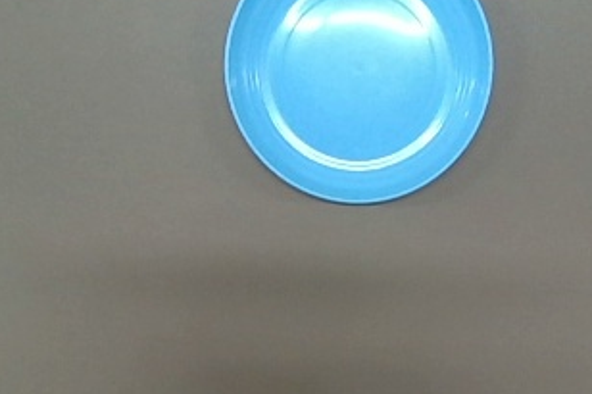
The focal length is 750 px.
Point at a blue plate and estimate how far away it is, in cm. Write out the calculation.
Location: (358, 56)
Edges: (225, 65), (493, 65)
Apparent size = 493 - 225 = 268 px
Real size ≈ 19.7 cm
Distance = focal length · real size / apparent size = 750 · 19.7 / 268 = 55.1 cm
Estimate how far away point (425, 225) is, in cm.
60.1
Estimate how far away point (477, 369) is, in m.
0.632
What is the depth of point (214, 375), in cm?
63.2
